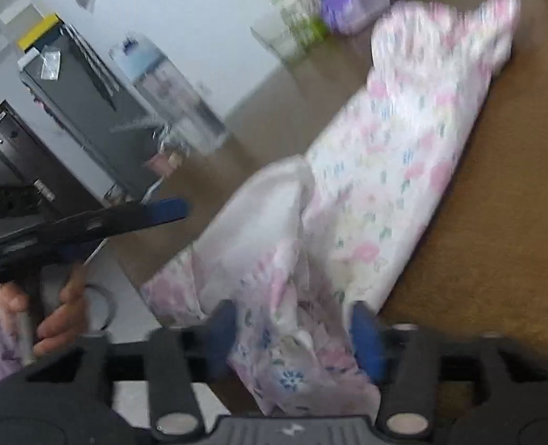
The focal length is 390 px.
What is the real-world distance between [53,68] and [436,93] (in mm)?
3223

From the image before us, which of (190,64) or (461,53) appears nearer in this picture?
(461,53)

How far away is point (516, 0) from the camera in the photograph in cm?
24.7

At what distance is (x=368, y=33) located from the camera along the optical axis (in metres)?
0.56

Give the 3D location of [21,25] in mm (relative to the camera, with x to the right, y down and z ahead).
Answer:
(-2396, -1815, 2753)

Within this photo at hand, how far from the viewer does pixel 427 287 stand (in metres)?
0.18

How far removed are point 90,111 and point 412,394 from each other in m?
3.27

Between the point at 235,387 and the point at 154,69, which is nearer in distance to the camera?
the point at 235,387

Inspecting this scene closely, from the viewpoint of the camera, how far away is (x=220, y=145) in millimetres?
632

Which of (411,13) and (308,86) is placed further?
(308,86)

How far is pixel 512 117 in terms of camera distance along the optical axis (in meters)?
0.21

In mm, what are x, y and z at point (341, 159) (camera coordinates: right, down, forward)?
(51, -48, 290)

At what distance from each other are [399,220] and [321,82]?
38.6cm

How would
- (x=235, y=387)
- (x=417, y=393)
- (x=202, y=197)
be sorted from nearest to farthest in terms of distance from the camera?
(x=417, y=393)
(x=235, y=387)
(x=202, y=197)

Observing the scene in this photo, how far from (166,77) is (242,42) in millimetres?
921

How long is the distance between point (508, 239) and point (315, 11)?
739mm

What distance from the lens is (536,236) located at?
0.493 ft

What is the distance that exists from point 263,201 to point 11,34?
4.05 meters

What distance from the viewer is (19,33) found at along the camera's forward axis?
9.180 ft

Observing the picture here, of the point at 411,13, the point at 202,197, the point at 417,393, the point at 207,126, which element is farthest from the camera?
the point at 207,126

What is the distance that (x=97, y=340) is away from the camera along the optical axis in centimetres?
8.4

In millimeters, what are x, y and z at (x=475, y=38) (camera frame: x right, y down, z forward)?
(157, -146, 254)

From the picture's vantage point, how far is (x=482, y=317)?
5.72 inches
